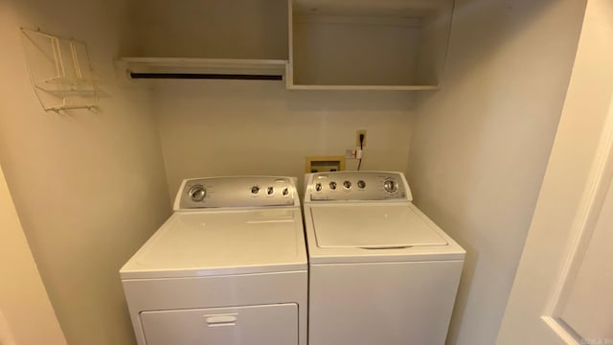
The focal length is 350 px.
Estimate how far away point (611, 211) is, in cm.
92.4
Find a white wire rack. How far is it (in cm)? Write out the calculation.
Position in the image: (59, 71)
Edge pixels: (23, 28), (88, 108)
Apparent span = sqrt((88 - 23)**2 + (108 - 28)**2) = 103 px
Real span ~ 40.4 cm
Distance = focal length * real span / apparent span = 350 * 40.4 / 103 = 137.3 cm
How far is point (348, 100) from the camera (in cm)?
222.6
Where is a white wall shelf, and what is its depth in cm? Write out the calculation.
Position in the image: (202, 67)
Edge pixels: (120, 67), (284, 69)
Apparent span = sqrt((284 - 120)**2 + (69 - 67)**2) = 164 px
Real span ~ 95.6 cm
Distance = focal length * real span / apparent span = 350 * 95.6 / 164 = 204.0 cm
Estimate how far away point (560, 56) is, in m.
1.202
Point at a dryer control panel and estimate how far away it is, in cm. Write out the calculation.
Position in the image: (236, 193)
Edge pixels: (176, 195), (295, 190)
Apparent span = sqrt((295 - 176)**2 + (195 - 190)**2) = 119 px
Real span ~ 66.7 cm
Distance = focal length * real span / apparent span = 350 * 66.7 / 119 = 196.2 cm
